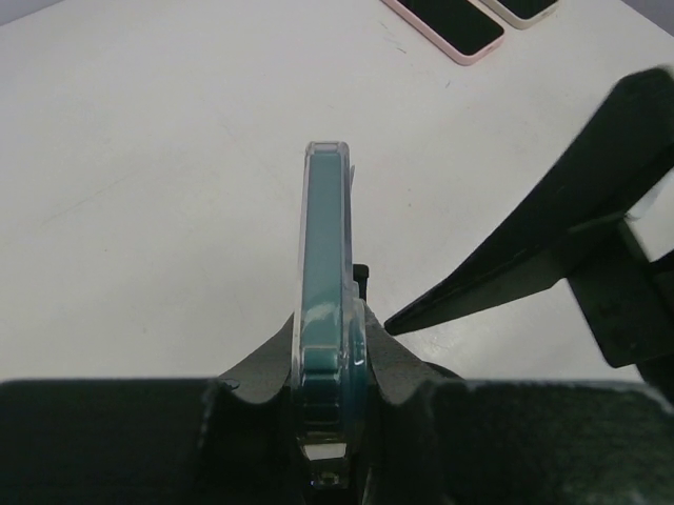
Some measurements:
estimated depth of the point at (473,136) (centimetres): 42.6
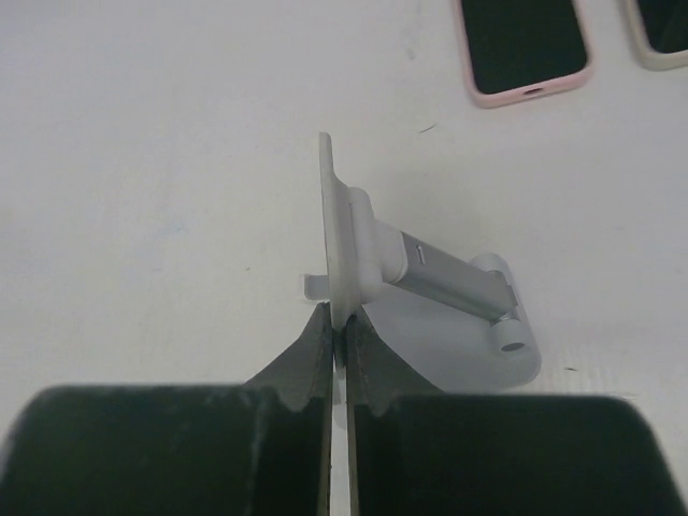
estimated depth of the point at (301,255) (centimetres): 29.6
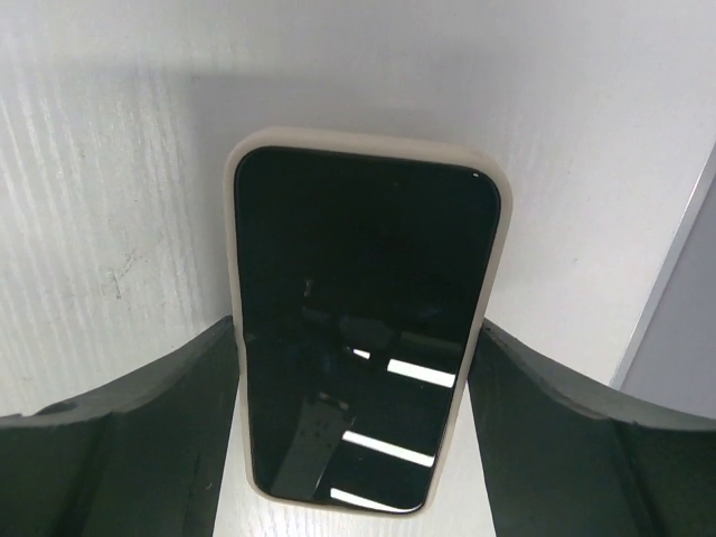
estimated depth of the point at (441,267) (centimetres): 11.8
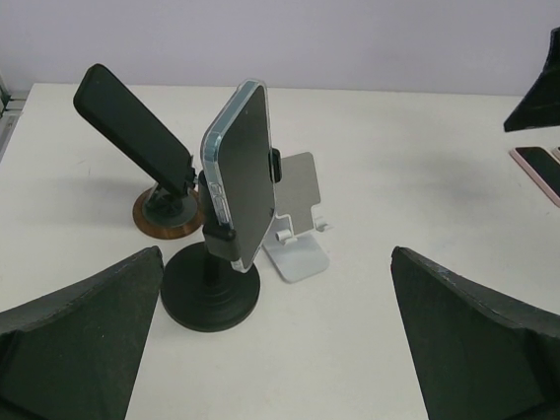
estimated depth of the point at (183,361) (centimetres): 38.5
